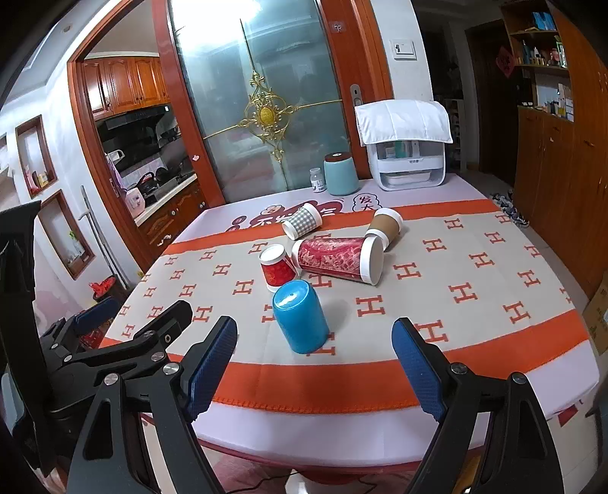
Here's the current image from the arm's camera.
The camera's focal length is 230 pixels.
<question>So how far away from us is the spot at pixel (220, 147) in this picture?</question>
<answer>875 mm</answer>
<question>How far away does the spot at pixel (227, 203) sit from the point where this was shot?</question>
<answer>1040 mm</answer>
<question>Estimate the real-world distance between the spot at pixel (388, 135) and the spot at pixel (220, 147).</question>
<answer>699 mm</answer>
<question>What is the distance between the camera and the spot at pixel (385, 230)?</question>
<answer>473 mm</answer>
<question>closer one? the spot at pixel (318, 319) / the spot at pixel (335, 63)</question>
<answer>the spot at pixel (318, 319)</answer>
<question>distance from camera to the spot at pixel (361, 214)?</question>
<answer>645 mm</answer>
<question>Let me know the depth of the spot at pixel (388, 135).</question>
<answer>596 mm</answer>
